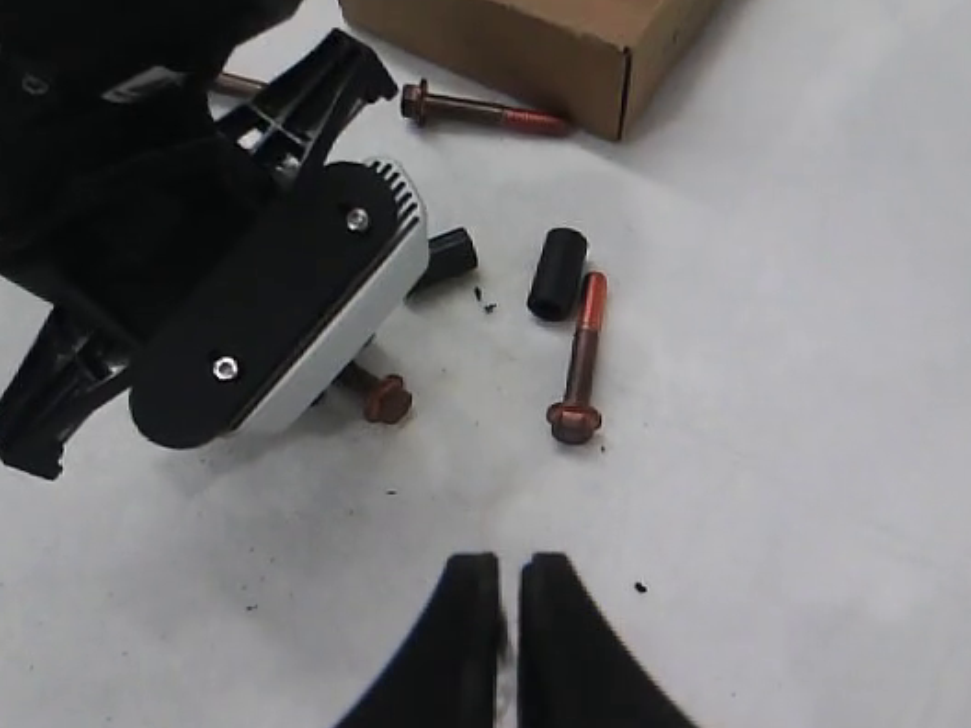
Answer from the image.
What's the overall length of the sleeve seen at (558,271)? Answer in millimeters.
around 39 mm
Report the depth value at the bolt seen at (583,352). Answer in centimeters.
around 34.5 cm
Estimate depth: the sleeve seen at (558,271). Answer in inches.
around 14.0 in
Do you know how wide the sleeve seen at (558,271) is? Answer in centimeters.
around 1.9 cm
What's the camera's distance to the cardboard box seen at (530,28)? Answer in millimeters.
around 364 mm
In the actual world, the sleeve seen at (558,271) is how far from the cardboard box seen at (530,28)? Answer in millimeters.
around 99 mm
